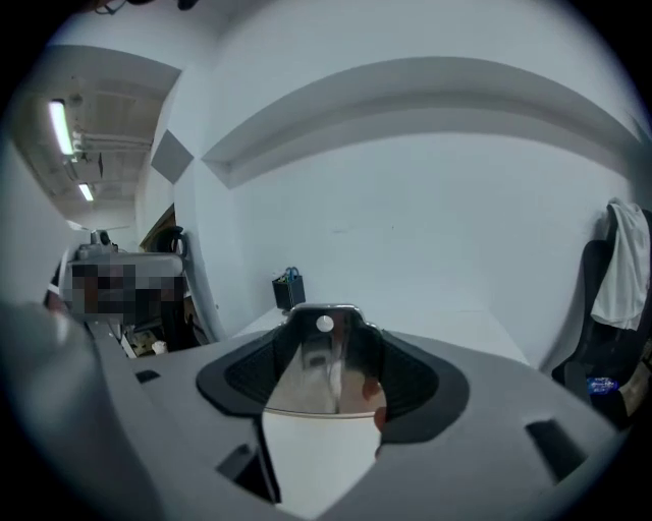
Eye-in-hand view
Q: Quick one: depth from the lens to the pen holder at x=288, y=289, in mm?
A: It's 545 mm away.
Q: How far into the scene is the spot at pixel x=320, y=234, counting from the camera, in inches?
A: Somewhere near 21.6 in.
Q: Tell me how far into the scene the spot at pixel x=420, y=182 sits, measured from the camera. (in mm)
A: About 384 mm from the camera.
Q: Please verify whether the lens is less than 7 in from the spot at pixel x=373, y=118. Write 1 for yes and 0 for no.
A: 0
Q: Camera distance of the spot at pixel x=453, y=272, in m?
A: I'd estimate 0.391 m.
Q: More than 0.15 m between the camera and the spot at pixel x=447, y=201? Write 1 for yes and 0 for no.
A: 1
